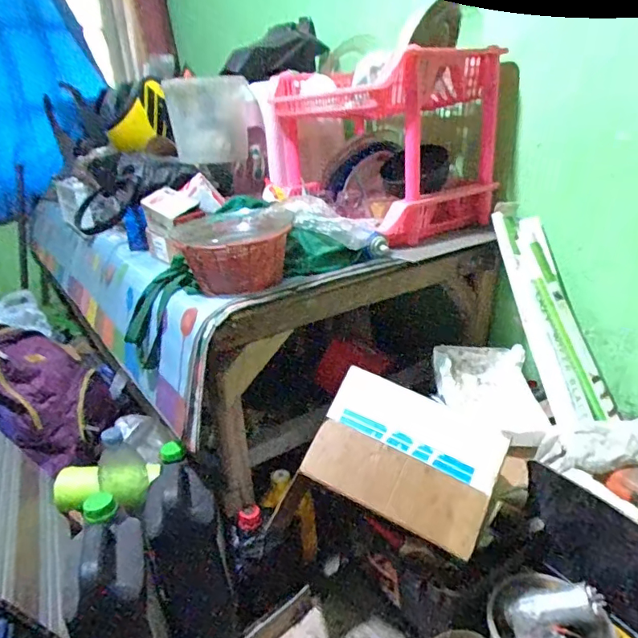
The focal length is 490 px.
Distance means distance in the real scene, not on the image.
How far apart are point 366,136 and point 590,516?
0.98 metres

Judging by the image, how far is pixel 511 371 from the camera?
1048 millimetres

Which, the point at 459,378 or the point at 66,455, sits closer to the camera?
the point at 459,378

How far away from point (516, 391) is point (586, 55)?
0.63 m

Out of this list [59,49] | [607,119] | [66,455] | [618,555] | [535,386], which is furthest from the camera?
[59,49]

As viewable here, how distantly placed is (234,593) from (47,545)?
0.33 m

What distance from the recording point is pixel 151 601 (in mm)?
789

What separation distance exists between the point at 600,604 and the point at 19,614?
0.82 meters

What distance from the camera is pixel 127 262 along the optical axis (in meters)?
1.09

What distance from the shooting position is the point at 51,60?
1928 mm

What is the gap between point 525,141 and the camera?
39.59 inches

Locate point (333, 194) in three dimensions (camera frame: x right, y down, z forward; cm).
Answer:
(3.4, -30.1, 118.5)

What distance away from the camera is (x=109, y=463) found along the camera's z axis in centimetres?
84.8

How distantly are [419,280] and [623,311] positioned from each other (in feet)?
1.30

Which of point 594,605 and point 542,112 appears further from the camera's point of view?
point 542,112

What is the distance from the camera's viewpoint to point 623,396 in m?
0.97

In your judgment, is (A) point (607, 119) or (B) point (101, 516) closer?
(B) point (101, 516)

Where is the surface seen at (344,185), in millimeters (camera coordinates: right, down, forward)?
(60, -318, 1160)

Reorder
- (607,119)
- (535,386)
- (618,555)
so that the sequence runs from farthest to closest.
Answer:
(535,386), (607,119), (618,555)

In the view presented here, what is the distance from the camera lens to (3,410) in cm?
107.2

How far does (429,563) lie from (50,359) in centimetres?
102.1

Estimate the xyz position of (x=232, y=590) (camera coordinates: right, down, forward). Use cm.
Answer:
(-15.2, 47.7, 85.8)

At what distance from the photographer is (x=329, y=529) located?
3.121 ft
